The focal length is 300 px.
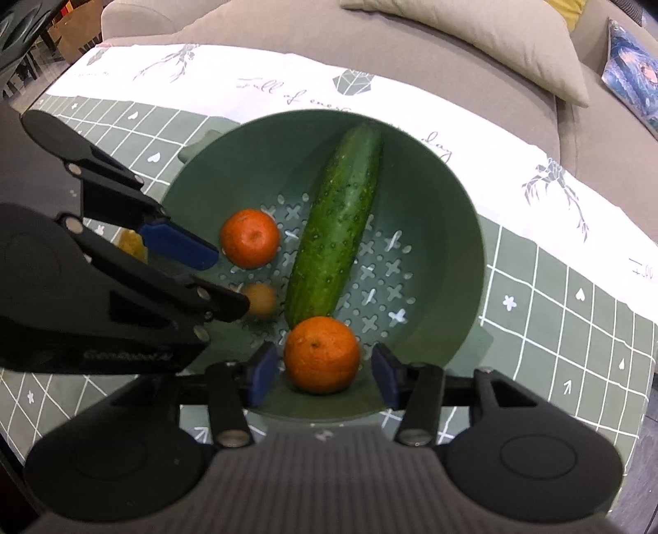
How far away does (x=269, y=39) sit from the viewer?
1.211ft

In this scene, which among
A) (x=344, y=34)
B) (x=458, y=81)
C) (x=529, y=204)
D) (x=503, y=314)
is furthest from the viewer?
(x=344, y=34)

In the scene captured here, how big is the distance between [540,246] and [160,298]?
32.5cm

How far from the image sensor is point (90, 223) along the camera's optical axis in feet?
0.83

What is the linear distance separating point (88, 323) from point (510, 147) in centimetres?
41.1

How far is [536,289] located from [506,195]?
0.341ft

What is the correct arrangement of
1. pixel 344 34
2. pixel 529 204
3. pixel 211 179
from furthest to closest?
pixel 344 34 → pixel 529 204 → pixel 211 179

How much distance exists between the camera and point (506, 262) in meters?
0.25

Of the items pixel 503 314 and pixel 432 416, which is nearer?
pixel 432 416

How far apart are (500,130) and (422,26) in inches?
10.12

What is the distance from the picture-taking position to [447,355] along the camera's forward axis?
0.15m

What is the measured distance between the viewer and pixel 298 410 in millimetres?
130

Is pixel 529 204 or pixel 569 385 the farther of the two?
pixel 529 204

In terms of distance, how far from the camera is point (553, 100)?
1.223 feet

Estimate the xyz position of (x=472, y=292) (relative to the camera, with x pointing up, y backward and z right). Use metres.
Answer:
(-0.009, -0.162, 0.084)

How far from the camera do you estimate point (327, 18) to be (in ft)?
1.26

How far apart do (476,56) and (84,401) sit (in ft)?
2.24

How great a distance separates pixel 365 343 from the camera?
226 millimetres

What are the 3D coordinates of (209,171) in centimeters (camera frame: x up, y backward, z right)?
(7.4, -19.5, -8.0)

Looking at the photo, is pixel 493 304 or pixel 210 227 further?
pixel 493 304

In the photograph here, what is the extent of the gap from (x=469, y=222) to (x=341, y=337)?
0.11 m

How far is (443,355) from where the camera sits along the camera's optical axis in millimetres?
149

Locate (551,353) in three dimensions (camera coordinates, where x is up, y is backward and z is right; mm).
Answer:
(-71, -223, 211)
